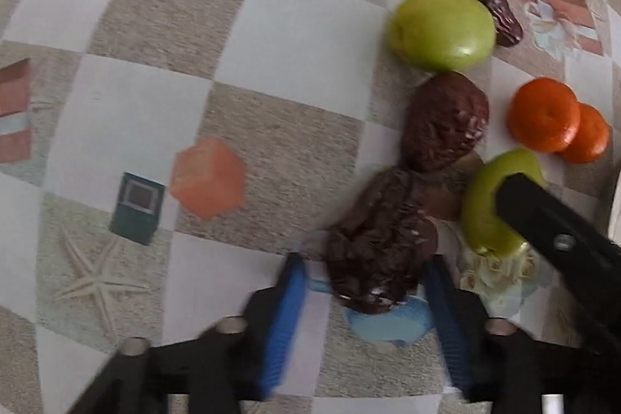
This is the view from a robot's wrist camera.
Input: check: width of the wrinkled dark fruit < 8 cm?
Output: Yes.
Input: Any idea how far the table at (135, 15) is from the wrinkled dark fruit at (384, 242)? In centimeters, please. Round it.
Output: The straight-line distance between the table and the wrinkled dark fruit is 14 cm.
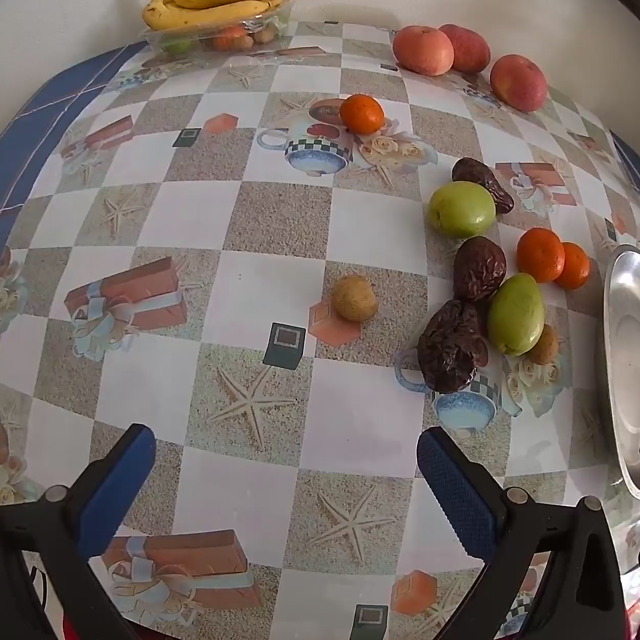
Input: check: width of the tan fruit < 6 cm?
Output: Yes.
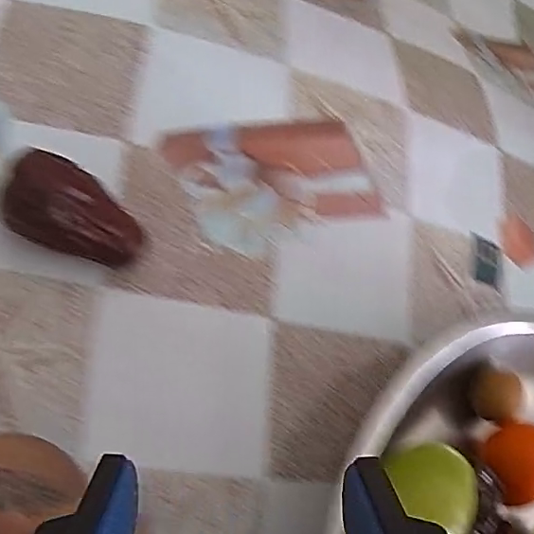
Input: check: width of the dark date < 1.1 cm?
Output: No.
